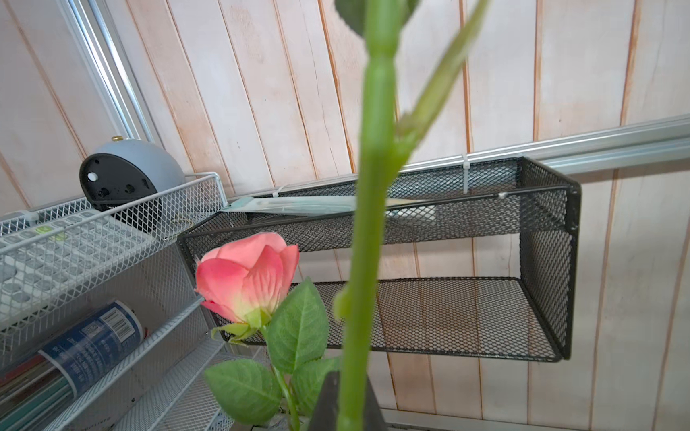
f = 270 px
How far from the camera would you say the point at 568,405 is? 38.1 cm.
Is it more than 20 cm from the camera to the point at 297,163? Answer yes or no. Yes.
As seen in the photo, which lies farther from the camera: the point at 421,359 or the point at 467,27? The point at 421,359.
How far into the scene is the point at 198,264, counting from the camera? 16.7 cm.
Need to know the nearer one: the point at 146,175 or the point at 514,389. The point at 146,175.
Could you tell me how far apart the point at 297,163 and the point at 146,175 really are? 16.9 cm.
